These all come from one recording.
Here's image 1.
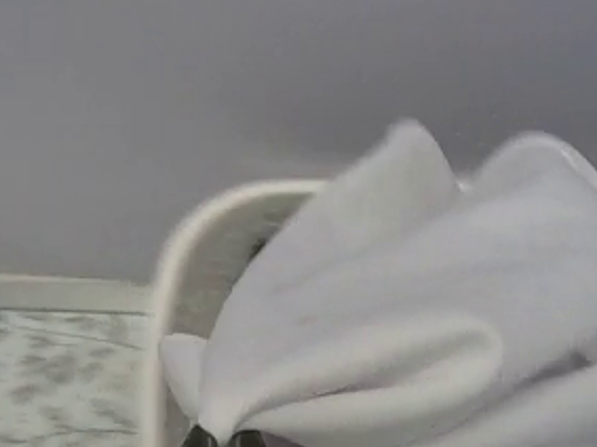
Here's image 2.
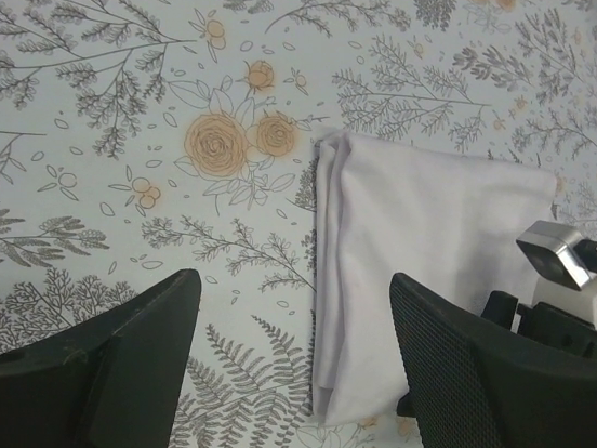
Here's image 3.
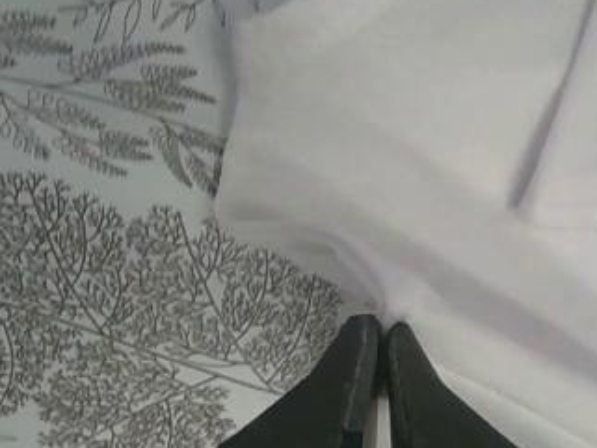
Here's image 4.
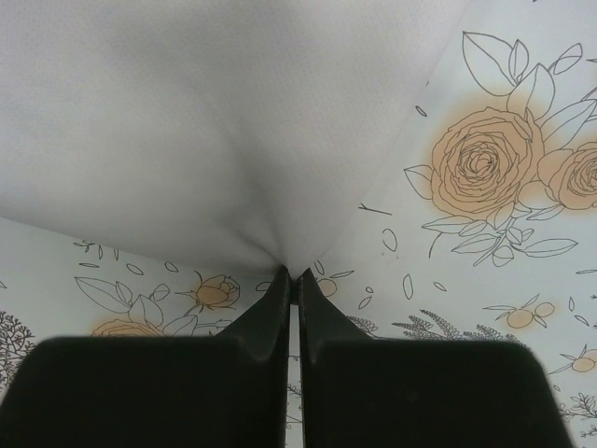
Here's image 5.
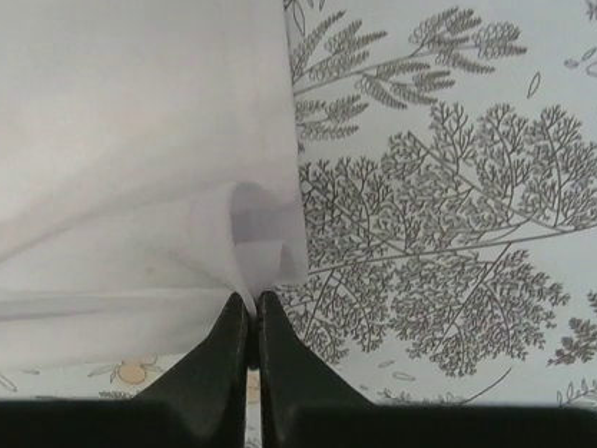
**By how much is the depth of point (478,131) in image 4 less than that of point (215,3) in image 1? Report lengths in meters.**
0.279 metres.

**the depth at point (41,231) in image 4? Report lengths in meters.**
Roughly 0.144 metres.

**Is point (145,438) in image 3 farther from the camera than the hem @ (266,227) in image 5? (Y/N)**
Y.

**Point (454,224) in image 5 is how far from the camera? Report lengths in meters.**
Roughly 0.195 metres.

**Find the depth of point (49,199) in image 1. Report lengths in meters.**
Roughly 0.522 metres.

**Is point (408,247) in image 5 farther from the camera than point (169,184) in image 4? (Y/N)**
Y.

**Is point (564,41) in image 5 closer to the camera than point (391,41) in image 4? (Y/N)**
N.

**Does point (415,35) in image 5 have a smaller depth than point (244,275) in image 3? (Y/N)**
Y.

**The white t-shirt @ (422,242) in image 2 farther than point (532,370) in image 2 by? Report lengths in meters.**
Roughly 0.275 metres.

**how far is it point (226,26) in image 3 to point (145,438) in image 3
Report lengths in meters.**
Roughly 0.128 metres.

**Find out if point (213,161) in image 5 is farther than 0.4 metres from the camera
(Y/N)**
N.

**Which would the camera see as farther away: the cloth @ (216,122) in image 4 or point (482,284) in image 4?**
Point (482,284) in image 4.

